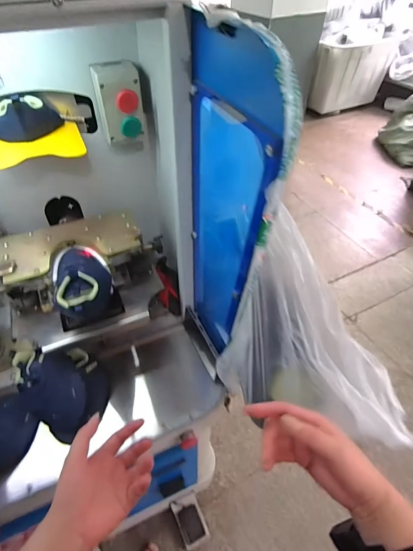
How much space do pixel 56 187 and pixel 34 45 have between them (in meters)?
0.261

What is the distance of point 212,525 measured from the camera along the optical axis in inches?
47.09

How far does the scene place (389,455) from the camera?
137.2cm

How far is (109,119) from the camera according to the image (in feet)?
1.893

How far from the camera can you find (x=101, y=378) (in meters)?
0.686

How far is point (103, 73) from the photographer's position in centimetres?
52.8

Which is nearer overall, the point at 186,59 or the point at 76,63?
the point at 186,59

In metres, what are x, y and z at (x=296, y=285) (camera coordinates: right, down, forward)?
(0.120, 0.013, 0.439)

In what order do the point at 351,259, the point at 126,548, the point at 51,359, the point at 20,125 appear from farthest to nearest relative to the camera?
the point at 351,259
the point at 126,548
the point at 51,359
the point at 20,125

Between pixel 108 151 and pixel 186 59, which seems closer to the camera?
pixel 186 59

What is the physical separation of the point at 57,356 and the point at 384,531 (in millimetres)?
585

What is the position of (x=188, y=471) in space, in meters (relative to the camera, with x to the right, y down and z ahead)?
(-0.048, 0.504, 0.841)

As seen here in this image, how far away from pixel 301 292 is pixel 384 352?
1511mm

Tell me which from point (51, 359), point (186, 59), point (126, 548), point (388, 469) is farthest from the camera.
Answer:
point (388, 469)

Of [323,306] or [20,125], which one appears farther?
[20,125]

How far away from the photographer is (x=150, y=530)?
3.895 feet

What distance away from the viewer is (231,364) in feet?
1.974

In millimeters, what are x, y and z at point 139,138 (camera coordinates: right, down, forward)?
(-147, -297, 690)

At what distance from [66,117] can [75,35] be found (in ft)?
0.451

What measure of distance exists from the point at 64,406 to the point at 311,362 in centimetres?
48.1

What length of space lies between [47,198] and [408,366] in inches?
68.69

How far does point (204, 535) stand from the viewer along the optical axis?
1.141m

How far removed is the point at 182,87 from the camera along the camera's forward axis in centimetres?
42.1
